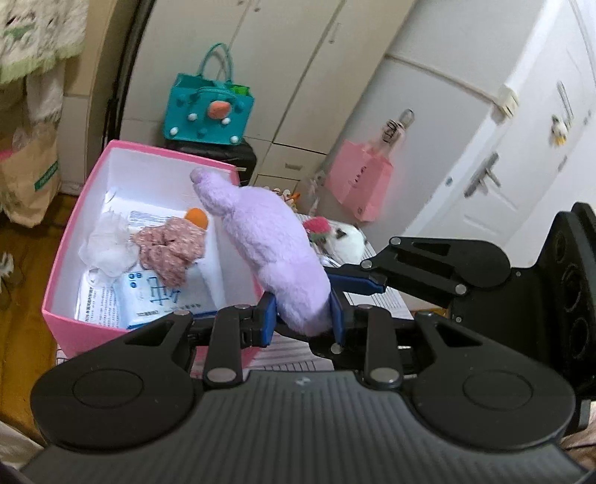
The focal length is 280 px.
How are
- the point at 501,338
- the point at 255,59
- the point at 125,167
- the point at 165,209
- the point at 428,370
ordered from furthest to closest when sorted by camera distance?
the point at 255,59 > the point at 165,209 > the point at 125,167 > the point at 501,338 > the point at 428,370

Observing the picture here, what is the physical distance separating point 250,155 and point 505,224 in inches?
53.42

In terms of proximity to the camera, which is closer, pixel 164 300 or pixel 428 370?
pixel 428 370

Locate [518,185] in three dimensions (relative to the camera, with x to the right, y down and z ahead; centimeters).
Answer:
(104.8, -21.4, 102.6)

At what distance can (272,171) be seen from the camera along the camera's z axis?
1365 mm

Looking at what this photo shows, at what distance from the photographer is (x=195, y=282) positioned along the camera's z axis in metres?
0.329

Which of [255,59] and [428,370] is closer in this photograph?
[428,370]

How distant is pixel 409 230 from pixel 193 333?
1.020 meters

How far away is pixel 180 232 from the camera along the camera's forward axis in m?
0.311

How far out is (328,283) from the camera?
0.463 feet

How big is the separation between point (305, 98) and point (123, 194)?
97.2 cm

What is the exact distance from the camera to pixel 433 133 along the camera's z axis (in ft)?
3.013

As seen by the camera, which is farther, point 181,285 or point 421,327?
point 181,285

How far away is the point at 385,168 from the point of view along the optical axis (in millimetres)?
1015

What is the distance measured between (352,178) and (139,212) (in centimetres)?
93.8

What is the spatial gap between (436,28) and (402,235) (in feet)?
3.088

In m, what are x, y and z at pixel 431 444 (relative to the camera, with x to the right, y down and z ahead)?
(0.024, 0.039, 0.035)

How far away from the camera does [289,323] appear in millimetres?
134

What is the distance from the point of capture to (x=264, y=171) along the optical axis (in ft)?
4.411

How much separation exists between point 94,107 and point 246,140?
2.359ft

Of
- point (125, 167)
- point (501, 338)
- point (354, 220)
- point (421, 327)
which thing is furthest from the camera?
point (354, 220)

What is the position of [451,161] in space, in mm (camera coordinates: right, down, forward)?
(523, -239, 847)

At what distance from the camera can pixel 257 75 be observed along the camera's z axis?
3.173 ft
